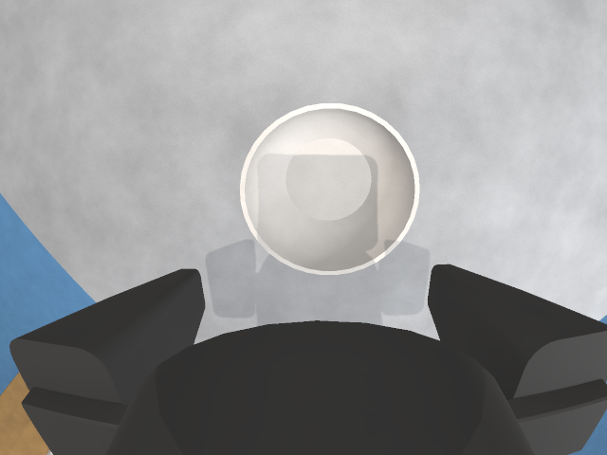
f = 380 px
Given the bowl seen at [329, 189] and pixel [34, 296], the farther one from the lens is pixel [34, 296].
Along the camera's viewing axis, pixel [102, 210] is 0.272 m out.
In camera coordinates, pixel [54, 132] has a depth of 0.248 m.
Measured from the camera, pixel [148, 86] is 0.236 m away.
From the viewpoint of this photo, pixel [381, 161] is 0.242 m away.
